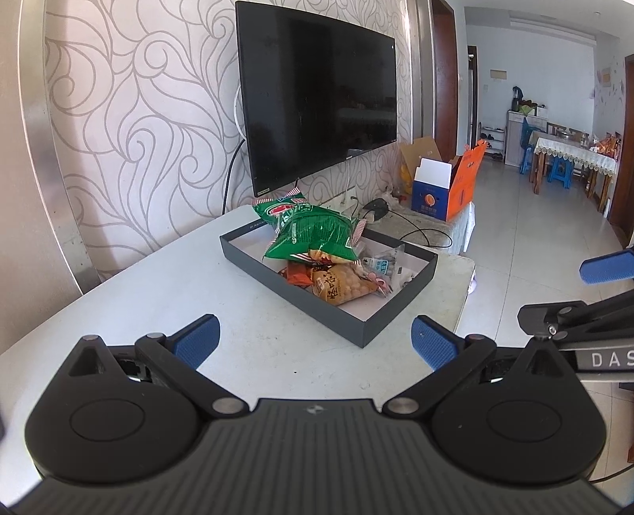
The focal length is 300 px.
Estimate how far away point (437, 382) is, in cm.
6.5
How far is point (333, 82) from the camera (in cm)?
88.2
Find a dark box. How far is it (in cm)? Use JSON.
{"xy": [317, 301], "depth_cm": 33.4}
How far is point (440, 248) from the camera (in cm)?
119.0
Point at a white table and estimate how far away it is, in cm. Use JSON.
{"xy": [131, 301], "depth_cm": 39.9}
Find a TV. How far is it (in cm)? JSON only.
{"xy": [317, 96], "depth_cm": 84.4}
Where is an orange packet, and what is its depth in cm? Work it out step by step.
Position in the image: (297, 273)
Opposite edges: (284, 270), (311, 278)
Span in pixels = √((311 - 284)² + (278 - 270)²) = 28 px
Actual span ≈ 3.6 cm
Distance from the camera = focal length · actual span / span in pixels = 300 · 3.6 / 28 = 38.6 cm
